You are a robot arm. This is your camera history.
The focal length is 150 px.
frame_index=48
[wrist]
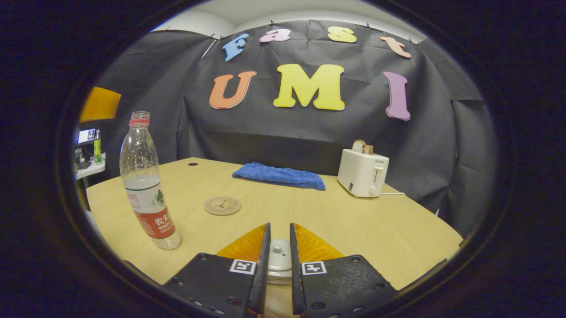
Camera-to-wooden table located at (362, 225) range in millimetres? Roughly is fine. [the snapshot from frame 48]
approx. 262 mm
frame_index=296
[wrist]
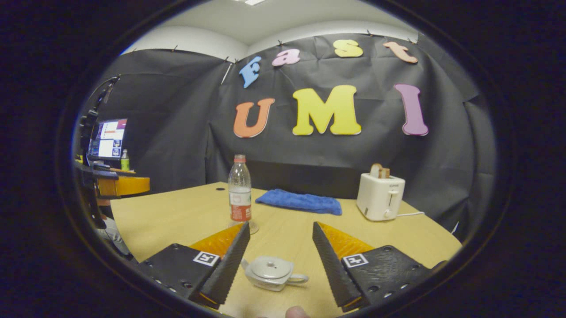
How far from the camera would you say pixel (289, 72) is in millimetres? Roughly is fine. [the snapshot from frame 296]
approx. 775 mm
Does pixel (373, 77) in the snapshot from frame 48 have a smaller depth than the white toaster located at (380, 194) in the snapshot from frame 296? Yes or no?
no
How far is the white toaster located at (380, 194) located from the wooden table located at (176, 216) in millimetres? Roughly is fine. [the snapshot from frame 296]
approx. 680 mm
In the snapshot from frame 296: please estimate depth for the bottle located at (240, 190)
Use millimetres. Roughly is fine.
approx. 320 mm
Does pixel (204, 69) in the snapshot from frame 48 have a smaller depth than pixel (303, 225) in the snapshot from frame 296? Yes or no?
no
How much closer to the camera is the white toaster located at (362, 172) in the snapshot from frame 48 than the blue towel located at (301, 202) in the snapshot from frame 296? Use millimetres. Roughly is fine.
155 mm
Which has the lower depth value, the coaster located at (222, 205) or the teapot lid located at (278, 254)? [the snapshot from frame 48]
the teapot lid
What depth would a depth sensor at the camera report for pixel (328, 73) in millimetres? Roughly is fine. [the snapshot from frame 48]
approx. 564 mm
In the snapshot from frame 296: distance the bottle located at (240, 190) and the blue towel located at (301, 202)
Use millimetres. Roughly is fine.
approx. 323 mm
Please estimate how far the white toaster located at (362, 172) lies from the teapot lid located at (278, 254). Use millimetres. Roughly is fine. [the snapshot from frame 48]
approx. 420 mm
